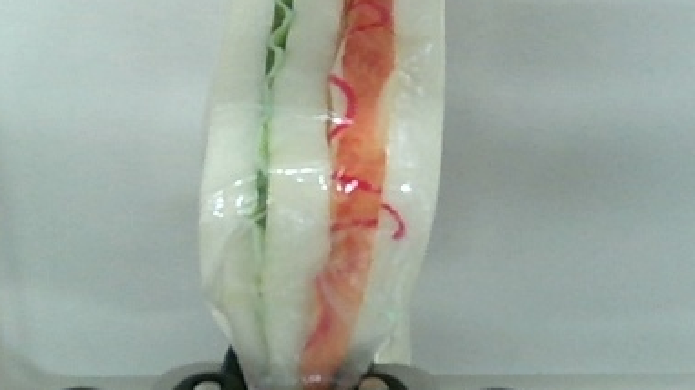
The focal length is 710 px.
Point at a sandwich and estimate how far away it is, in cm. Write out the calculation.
Location: (325, 153)
Endpoints: (201, 198), (430, 219)
Size in pixels = sqrt((430 - 201)^2 + (219 - 198)^2) = 230 px
Real size: about 4.1 cm
Distance from the camera = focal length * real size / size in pixels = 710 * 4.1 / 230 = 12.7 cm
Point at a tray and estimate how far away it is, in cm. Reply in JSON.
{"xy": [688, 24], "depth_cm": 26.5}
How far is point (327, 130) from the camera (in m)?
0.128
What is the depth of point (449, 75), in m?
0.268
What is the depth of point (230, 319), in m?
0.123
